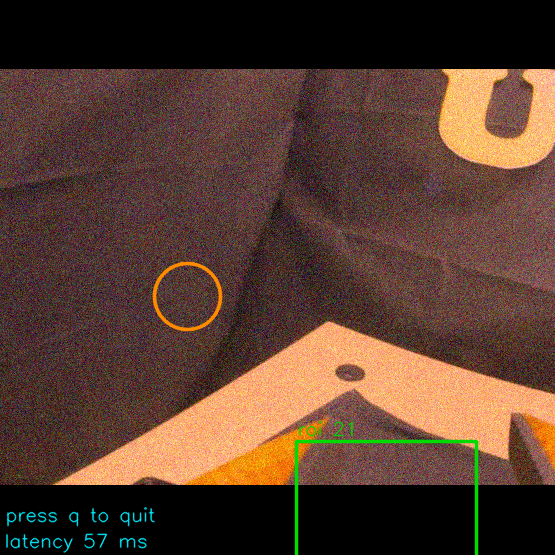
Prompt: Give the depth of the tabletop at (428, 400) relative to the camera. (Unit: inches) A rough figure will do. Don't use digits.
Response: Twenty-two inches

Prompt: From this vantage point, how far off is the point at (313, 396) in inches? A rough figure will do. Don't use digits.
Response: Twenty-three inches

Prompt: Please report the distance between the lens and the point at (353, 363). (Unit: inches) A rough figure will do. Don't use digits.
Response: Twenty-seven inches

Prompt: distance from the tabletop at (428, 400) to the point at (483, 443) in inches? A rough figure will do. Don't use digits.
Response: Six inches

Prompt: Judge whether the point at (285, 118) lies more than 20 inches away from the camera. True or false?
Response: True

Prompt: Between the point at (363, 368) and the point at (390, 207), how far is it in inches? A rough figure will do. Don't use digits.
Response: Twenty inches

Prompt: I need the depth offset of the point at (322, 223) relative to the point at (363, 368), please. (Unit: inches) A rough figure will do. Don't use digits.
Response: Seventeen inches

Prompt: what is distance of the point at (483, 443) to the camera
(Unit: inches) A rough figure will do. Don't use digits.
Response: Seventeen inches

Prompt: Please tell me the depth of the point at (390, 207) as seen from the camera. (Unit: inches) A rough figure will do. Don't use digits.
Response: Thirty-six inches

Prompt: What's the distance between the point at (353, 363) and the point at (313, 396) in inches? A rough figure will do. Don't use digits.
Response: Six inches

